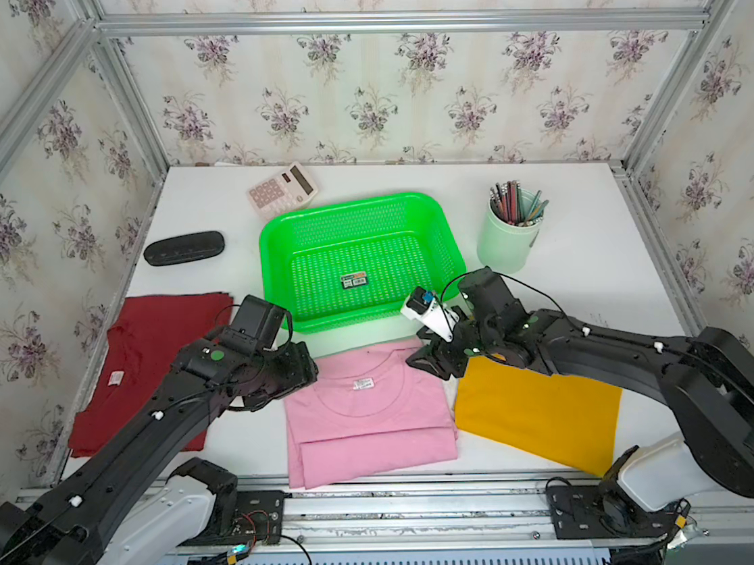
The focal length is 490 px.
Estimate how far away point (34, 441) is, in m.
0.82
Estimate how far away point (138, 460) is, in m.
0.47
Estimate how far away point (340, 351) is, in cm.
91.8
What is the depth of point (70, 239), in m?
0.93
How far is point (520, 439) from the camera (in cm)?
83.5
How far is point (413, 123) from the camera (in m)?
1.19
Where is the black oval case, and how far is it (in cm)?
(187, 246), 103.7 cm
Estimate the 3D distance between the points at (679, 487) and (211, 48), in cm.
107.0
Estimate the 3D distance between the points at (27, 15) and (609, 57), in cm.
109.7
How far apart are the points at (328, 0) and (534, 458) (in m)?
0.91
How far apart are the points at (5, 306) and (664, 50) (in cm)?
130.9
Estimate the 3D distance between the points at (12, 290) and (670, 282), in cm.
121.9
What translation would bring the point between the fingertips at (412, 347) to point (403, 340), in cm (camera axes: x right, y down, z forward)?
-1.3, 0.5, 6.8
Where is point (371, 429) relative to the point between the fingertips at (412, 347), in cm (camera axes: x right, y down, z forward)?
-7.0, 12.5, -3.8
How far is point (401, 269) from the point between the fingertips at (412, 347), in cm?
21.2
